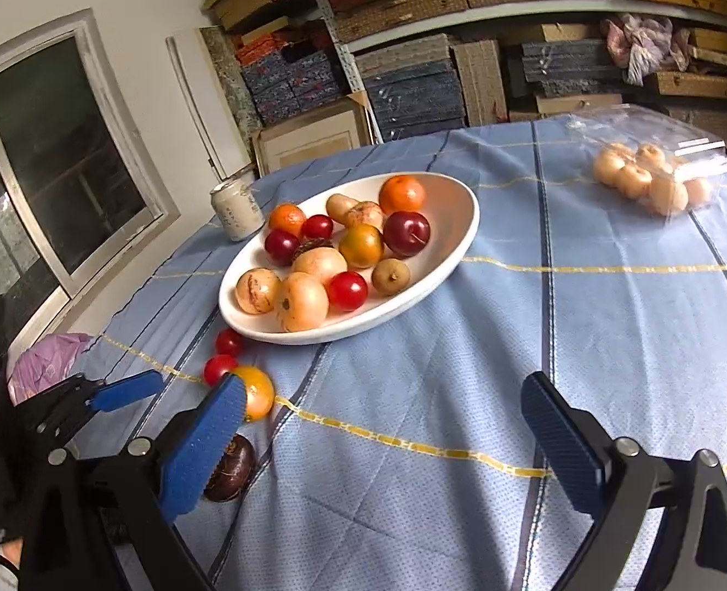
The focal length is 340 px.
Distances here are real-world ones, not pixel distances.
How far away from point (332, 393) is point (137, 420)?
217mm

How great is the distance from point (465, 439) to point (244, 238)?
0.448m

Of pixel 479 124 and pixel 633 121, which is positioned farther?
pixel 479 124

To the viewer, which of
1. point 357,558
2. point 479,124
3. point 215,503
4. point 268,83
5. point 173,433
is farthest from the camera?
point 268,83

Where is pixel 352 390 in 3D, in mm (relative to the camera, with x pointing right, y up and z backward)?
(-8, -62, -216)

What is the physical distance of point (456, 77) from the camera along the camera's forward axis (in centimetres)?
108.4

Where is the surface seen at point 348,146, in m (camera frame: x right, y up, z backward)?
(-0.072, 0.642, -1.354)

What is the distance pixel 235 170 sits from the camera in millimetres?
1557

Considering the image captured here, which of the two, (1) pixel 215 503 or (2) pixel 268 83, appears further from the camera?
(2) pixel 268 83

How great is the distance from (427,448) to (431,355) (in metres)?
0.066

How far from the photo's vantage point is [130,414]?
27.2 cm

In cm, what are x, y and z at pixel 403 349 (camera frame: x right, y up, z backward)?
(2.7, -3.7, -22.7)

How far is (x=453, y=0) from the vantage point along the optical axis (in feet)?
2.726

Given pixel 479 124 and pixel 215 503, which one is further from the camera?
pixel 479 124

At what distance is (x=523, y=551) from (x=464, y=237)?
0.203 metres

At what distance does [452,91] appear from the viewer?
113.0 centimetres

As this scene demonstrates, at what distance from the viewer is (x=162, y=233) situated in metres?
1.233

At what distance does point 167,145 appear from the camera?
1.224 m

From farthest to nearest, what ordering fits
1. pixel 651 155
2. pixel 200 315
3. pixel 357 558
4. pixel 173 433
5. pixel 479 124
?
pixel 479 124
pixel 200 315
pixel 651 155
pixel 357 558
pixel 173 433

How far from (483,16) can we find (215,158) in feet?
4.433

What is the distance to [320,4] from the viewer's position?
3.299ft

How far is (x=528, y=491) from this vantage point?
0.126m

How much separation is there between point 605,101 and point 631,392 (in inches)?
50.52
